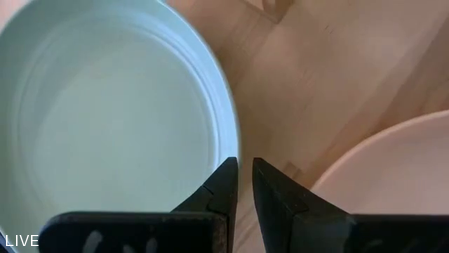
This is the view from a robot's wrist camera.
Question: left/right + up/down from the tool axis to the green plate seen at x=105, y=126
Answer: 9.6 centimetres left, 0.1 centimetres up

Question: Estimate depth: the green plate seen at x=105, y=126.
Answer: about 16.1 centimetres

